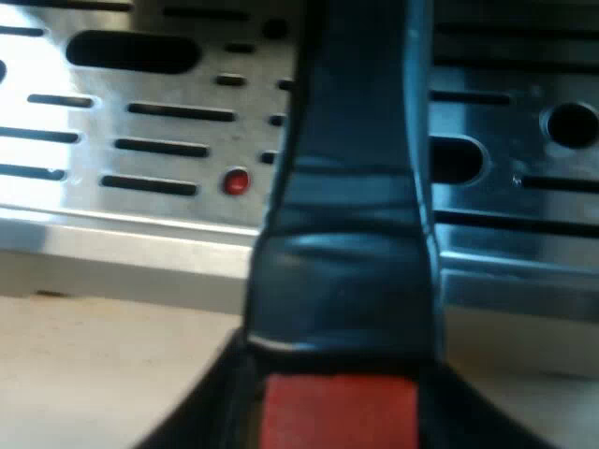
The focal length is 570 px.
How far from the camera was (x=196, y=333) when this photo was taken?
9.41 inches

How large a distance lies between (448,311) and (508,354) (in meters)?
0.032

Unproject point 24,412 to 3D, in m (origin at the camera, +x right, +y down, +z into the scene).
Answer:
(-0.114, 0.072, 0.232)

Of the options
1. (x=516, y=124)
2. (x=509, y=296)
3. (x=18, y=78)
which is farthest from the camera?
(x=18, y=78)

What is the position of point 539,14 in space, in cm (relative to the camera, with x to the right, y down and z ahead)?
(8.8, -8.4, 22.0)

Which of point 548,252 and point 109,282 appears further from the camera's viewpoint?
point 109,282

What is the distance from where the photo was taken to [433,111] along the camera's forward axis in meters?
0.207

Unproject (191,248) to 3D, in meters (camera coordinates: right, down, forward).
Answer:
(-0.040, 0.005, 0.195)

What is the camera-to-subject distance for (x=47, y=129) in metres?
0.218

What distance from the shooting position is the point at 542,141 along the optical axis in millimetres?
198

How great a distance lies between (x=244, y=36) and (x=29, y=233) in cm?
11.1

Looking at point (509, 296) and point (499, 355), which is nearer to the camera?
point (509, 296)

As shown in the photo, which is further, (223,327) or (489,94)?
(223,327)

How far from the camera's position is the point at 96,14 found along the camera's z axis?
241 mm

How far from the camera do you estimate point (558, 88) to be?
8.10 inches

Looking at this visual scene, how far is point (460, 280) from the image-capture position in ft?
0.592

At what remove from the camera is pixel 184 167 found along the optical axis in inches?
8.16

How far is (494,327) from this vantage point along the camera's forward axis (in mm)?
187

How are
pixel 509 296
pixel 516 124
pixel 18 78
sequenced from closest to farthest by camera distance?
pixel 509 296 → pixel 516 124 → pixel 18 78

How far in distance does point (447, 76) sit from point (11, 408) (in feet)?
0.708

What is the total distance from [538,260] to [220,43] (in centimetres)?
14.5

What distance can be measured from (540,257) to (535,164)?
0.114 ft
